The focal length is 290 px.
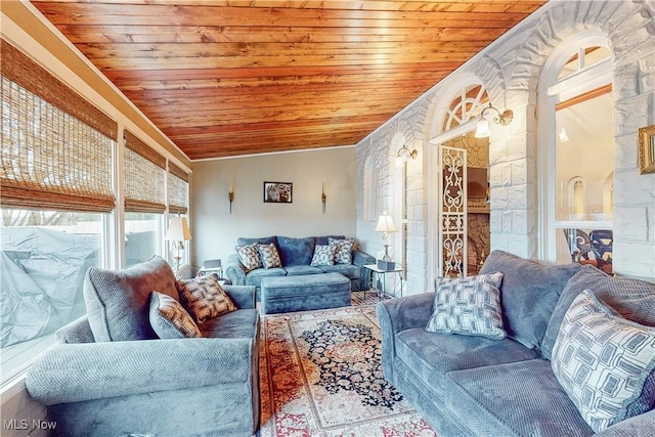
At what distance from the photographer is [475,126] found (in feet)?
9.39

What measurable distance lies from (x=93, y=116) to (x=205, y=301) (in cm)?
157

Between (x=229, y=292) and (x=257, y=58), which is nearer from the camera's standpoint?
(x=257, y=58)

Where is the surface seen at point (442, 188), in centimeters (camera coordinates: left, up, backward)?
(-142, 37, -361)

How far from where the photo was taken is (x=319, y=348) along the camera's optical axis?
2725 millimetres

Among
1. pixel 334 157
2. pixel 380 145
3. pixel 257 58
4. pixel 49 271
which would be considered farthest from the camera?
pixel 334 157

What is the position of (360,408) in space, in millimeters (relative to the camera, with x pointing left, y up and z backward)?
(-214, -1224, -1881)

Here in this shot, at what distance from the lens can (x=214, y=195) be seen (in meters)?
5.29

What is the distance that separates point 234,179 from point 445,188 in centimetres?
362

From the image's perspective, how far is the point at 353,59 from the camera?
2.54 meters

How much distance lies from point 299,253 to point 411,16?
3.84 m

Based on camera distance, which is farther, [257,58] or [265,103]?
[265,103]

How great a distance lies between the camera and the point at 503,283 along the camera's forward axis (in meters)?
1.95

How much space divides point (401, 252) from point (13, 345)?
3962mm

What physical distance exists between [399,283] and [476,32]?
3.24 meters

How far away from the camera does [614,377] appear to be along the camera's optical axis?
106 cm

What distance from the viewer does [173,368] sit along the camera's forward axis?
4.92 ft

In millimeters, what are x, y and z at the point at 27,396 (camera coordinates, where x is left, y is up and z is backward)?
(1442, -855, -1404)

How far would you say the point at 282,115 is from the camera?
3.60 meters

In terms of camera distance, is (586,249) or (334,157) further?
(334,157)

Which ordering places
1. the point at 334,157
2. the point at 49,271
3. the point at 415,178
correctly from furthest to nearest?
the point at 334,157
the point at 415,178
the point at 49,271

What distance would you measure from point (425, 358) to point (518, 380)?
0.45m

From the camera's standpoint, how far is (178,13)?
67.6 inches
